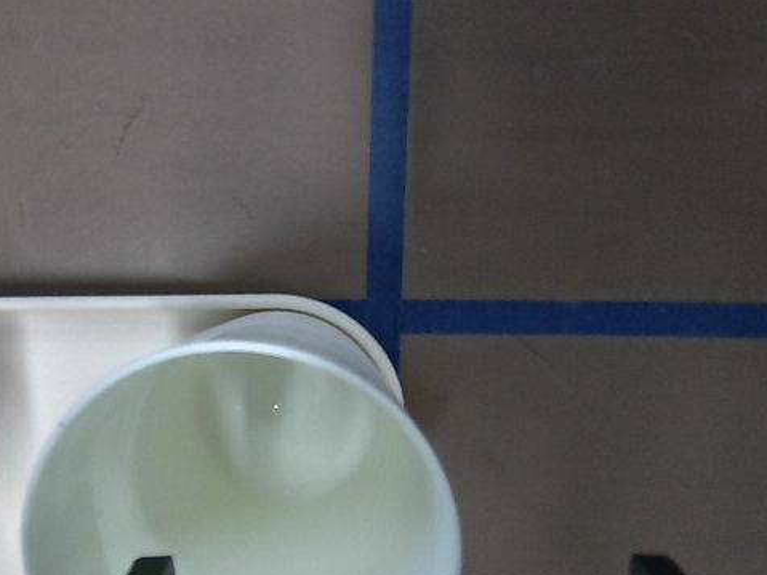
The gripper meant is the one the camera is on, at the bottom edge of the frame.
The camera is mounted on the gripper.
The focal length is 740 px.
**Work out how far the gripper fingertips are from the green cup at (237, 508). Answer in mm.**
68 mm

